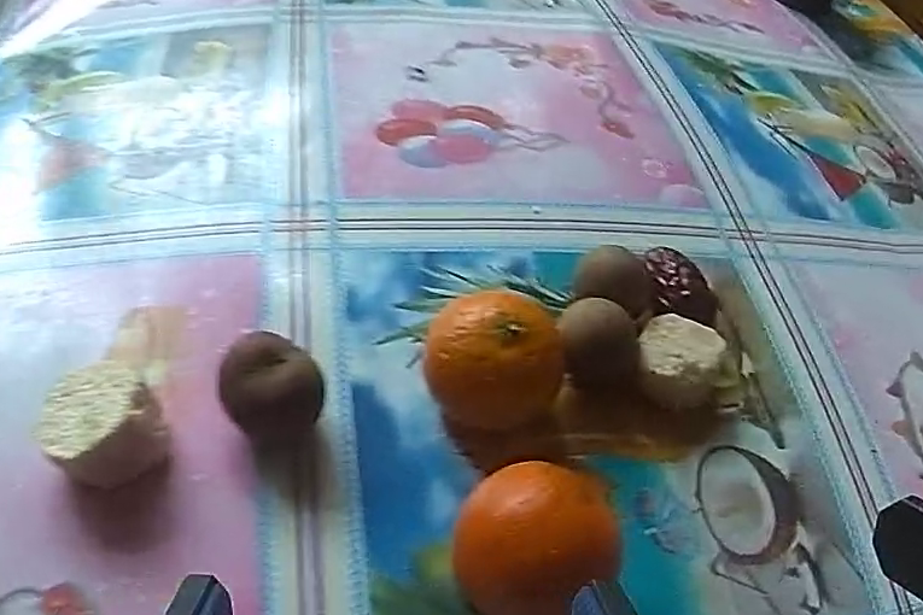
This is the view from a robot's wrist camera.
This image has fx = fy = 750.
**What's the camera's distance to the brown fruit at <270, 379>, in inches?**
6.3 inches

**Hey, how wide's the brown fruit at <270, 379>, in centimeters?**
2.6 centimeters

